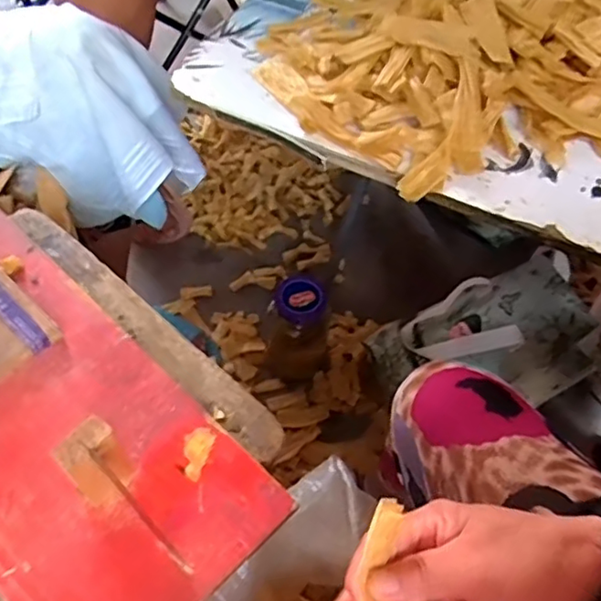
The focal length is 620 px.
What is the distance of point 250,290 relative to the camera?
1058 mm

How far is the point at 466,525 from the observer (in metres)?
0.318

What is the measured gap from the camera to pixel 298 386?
3.094ft

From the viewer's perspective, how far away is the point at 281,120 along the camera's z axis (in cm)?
56.6

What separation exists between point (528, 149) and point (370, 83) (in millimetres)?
157

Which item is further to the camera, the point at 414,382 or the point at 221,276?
the point at 221,276

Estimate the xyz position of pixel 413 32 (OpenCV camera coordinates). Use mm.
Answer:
(105, -250, 576)

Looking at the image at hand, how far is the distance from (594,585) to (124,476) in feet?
0.942

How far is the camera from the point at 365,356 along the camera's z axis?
3.129ft

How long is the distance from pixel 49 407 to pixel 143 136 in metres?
0.366

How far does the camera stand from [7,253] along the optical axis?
1.736ft

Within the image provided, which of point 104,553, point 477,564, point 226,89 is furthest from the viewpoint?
point 226,89

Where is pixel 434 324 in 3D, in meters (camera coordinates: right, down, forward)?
(0.185, 0.033, 0.851)

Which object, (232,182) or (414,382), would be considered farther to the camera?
(232,182)

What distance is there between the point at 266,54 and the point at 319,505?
0.441m

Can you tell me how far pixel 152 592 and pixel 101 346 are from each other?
0.186 metres

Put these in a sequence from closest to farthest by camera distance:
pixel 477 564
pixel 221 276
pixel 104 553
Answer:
pixel 477 564
pixel 104 553
pixel 221 276

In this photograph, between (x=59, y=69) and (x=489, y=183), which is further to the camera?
(x=59, y=69)

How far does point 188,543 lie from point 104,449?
8.6 centimetres

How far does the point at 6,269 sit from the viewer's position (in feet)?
1.690

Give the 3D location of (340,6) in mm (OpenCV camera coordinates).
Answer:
(43, -321, 674)

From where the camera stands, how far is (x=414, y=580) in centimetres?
30.5

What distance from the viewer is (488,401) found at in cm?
47.0
